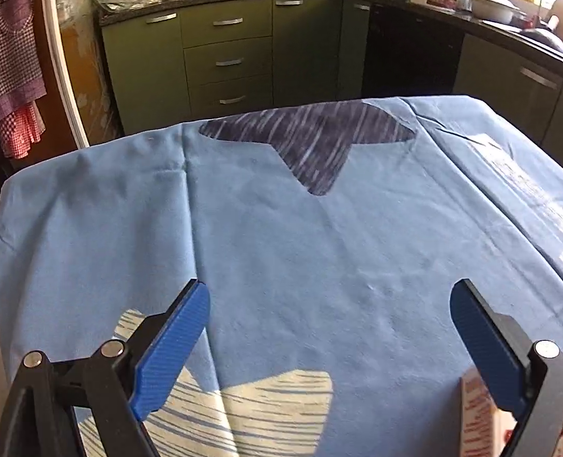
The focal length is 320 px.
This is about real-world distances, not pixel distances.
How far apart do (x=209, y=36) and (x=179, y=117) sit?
477 millimetres

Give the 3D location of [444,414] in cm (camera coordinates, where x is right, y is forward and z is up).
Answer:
(8.4, 13.7, -10.7)

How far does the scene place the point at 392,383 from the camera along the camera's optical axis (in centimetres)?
15.6

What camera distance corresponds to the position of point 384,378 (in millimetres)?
159

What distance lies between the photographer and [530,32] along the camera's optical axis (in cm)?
66.5

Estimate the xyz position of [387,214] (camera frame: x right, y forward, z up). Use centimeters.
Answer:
(8.5, 24.8, 1.1)

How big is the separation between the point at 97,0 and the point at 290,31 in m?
1.03

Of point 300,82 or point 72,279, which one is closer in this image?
point 72,279

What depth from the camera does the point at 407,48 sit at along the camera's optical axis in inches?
42.09

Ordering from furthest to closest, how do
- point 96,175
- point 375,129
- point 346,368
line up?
point 375,129, point 96,175, point 346,368

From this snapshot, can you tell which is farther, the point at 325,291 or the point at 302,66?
the point at 302,66

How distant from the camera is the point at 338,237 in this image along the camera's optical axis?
0.765ft

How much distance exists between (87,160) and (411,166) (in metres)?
0.34

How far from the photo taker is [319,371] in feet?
0.55

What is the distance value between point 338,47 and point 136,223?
174.0 centimetres

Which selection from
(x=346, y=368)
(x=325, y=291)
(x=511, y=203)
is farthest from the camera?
(x=511, y=203)

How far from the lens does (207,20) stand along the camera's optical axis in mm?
1282

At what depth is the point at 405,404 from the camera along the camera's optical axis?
0.15 metres

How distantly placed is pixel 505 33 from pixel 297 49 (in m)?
1.15

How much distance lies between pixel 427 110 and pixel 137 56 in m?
1.49

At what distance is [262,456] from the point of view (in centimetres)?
13.3

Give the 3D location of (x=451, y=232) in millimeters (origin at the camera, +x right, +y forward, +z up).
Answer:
(135, 229, -5)

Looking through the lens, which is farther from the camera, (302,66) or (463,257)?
(302,66)
